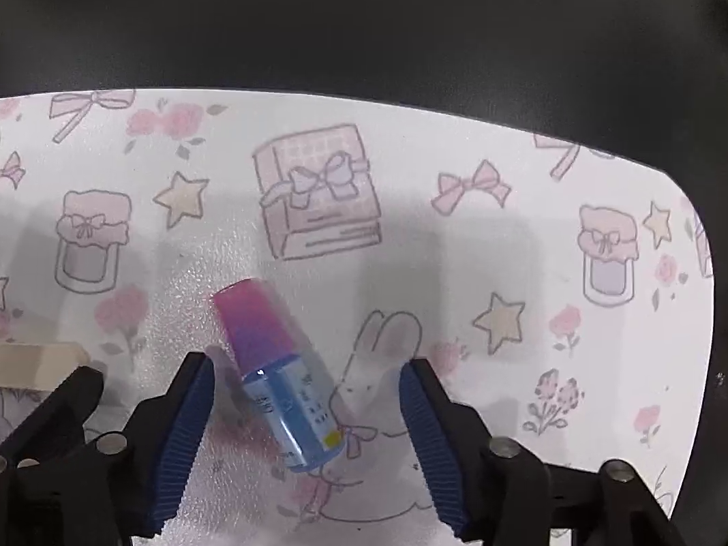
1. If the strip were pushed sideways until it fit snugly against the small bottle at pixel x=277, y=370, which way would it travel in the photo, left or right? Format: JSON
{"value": "right"}
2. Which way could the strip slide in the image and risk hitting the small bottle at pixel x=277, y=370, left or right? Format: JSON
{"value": "right"}
